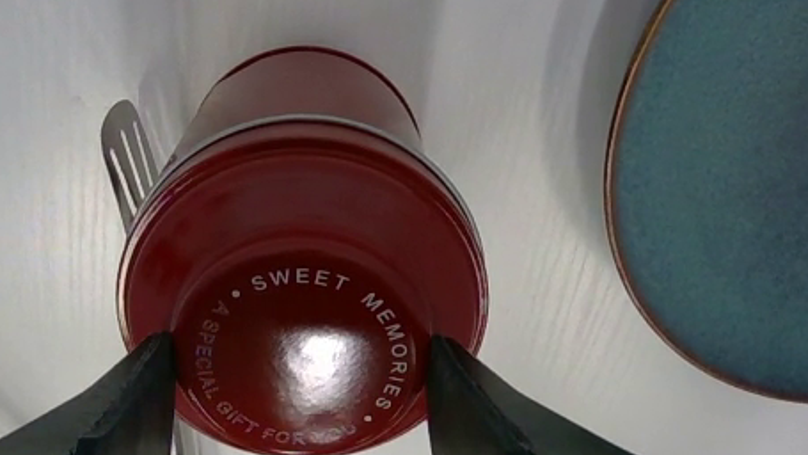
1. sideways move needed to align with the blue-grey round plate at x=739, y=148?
right: 151 millimetres
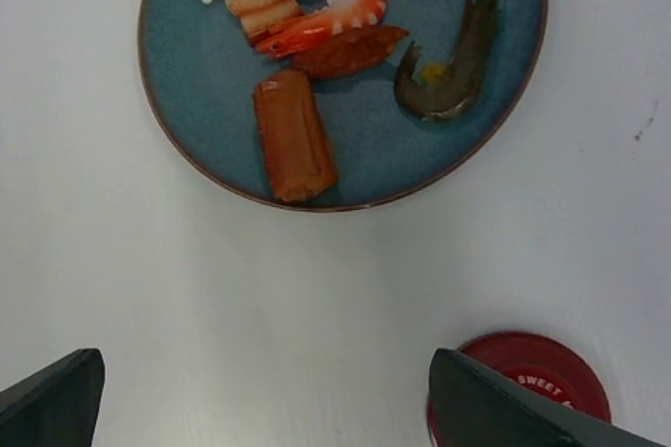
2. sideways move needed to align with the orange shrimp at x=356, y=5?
right: 49 millimetres
